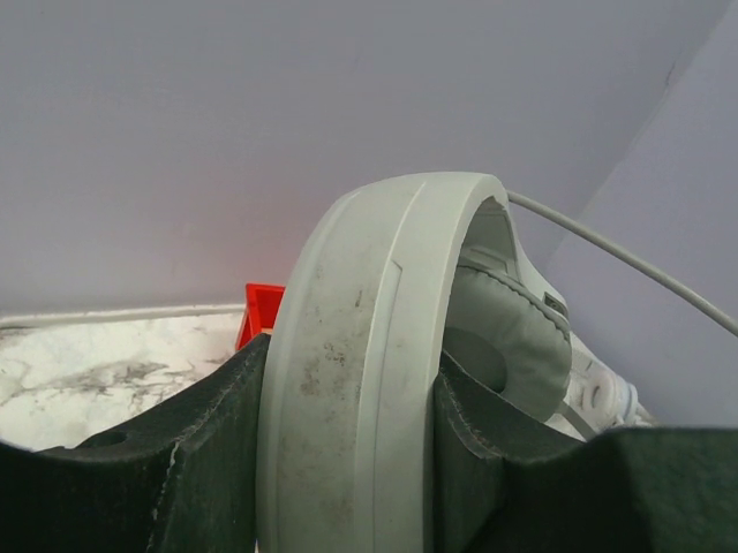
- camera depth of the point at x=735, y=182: 0.69 meters
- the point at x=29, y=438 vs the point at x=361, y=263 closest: the point at x=361, y=263
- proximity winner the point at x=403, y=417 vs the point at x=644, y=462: the point at x=644, y=462
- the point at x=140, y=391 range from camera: 0.49 meters
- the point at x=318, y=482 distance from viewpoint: 0.10 meters
